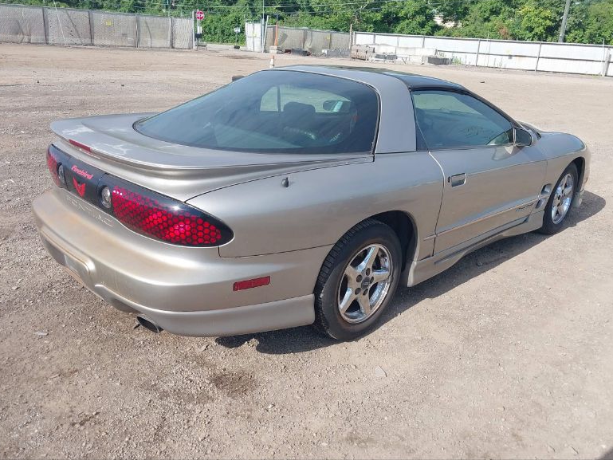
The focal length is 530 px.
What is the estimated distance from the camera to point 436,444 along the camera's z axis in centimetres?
245

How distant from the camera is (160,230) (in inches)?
96.8

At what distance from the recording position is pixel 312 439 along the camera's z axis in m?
2.44

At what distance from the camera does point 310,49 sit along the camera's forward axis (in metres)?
50.6

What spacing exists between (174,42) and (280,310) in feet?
140

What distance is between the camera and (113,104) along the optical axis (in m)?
10.9

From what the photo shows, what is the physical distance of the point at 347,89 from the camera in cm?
341

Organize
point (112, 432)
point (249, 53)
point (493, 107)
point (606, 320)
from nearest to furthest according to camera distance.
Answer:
point (112, 432) < point (606, 320) < point (493, 107) < point (249, 53)

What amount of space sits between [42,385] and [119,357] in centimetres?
39

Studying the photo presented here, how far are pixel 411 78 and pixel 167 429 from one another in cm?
276

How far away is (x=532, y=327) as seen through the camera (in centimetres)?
348

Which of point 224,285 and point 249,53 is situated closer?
point 224,285

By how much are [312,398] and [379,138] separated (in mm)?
1553

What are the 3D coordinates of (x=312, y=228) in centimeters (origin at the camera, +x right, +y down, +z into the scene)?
(3, -1, 268)

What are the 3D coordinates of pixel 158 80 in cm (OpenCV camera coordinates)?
(-452, -455, 1605)

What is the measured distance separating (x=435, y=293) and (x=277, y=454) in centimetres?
194

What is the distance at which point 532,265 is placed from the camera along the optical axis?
444 centimetres

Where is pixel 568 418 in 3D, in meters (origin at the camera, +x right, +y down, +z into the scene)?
(1.33, 0.96, 2.66)

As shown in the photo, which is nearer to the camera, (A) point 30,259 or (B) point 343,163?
(B) point 343,163

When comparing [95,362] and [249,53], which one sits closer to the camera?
[95,362]

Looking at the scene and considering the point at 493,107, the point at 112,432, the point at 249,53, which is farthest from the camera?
the point at 249,53

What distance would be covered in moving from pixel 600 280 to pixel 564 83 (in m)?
27.4

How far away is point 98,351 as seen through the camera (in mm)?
2947
